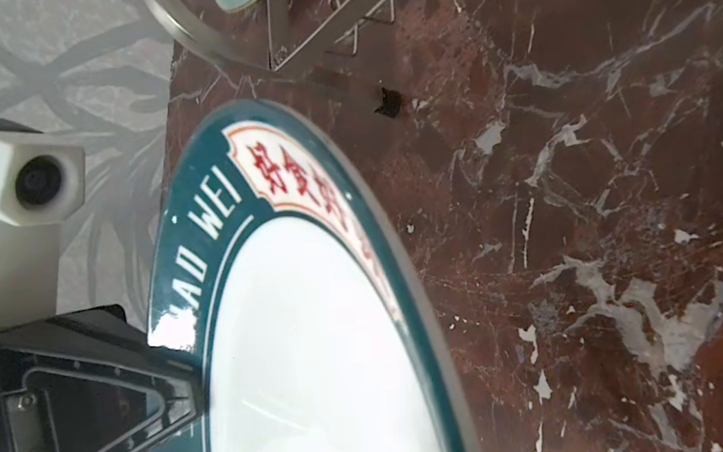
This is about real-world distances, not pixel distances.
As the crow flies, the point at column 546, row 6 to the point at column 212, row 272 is 197 millimetres.
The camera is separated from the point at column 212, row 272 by 206 millimetres.
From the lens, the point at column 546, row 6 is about 275 millimetres away.
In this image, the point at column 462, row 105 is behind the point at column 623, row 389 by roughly 96 millimetres.
